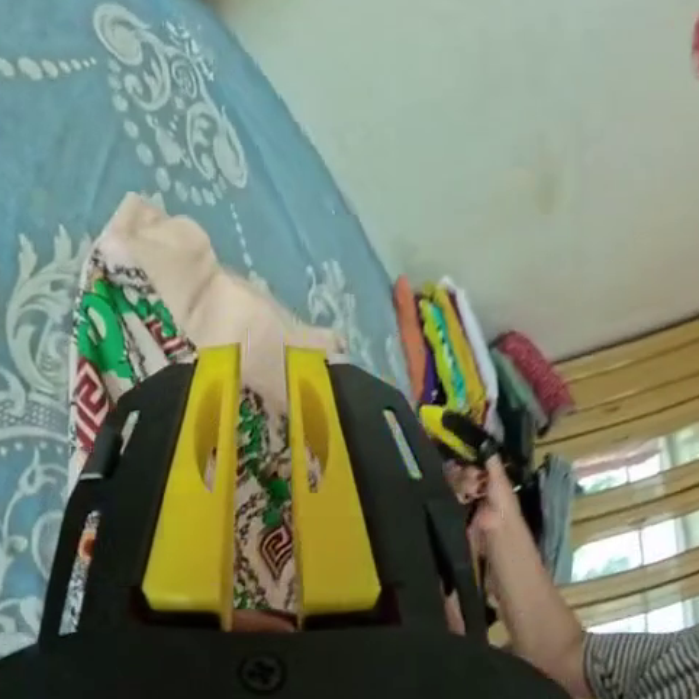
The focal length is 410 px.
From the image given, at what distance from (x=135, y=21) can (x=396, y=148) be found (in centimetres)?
67.3

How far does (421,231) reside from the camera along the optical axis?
45.44 inches

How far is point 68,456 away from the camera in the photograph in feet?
0.551

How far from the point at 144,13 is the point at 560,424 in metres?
2.189

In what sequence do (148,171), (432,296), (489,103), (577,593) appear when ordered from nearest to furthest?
(148,171), (489,103), (432,296), (577,593)

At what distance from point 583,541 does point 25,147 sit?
2.271 metres

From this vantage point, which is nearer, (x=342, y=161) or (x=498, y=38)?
(x=498, y=38)

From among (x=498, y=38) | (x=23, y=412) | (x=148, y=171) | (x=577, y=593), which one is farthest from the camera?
(x=577, y=593)

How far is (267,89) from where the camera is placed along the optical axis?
66.0 centimetres

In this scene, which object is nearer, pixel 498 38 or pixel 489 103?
pixel 498 38

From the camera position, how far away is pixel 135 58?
12.20 inches

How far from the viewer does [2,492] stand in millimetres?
128

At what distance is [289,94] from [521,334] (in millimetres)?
1358

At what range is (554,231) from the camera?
1.224 metres

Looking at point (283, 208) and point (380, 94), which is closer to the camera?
point (283, 208)

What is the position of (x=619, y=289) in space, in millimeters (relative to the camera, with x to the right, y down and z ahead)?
(1165, -255, 1562)

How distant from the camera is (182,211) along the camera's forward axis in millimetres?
330

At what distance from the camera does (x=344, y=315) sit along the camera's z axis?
27.46 inches

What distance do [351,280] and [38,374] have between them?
0.679 meters

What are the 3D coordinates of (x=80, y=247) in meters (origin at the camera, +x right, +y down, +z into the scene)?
(-0.163, -0.066, 0.211)

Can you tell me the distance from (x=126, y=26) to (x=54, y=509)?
0.460 m

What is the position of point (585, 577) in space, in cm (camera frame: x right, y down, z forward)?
(117.6, 103.9, 161.9)

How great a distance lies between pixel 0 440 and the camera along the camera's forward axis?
5.30 inches
